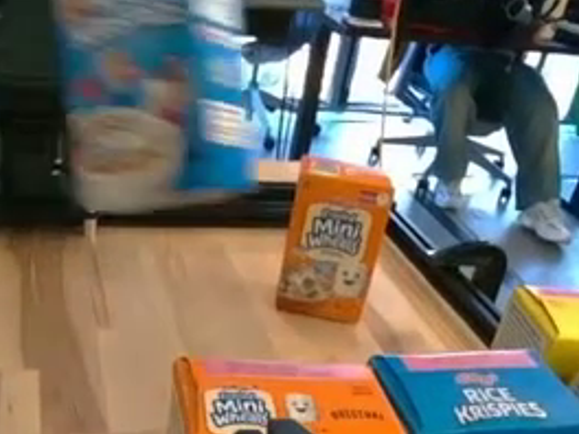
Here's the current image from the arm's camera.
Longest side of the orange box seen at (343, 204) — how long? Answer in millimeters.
approximately 127 millimeters
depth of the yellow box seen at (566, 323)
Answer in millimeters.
approximately 295 millimeters
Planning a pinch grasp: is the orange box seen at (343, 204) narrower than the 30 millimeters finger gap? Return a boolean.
false
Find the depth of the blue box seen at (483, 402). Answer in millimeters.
approximately 243 millimeters
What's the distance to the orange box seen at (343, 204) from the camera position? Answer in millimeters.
approximately 546 millimeters
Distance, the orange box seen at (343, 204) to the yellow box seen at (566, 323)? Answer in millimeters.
approximately 271 millimeters
